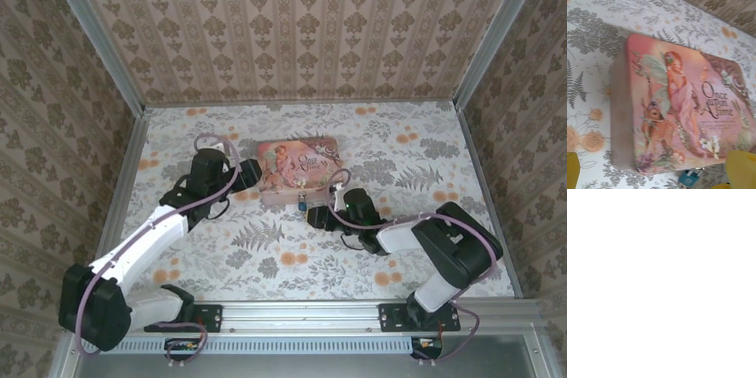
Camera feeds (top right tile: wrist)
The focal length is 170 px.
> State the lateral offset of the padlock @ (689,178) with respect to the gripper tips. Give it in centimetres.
right 6.0
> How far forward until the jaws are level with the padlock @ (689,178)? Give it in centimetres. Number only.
11.8
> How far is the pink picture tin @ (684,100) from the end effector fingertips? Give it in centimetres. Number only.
15.7
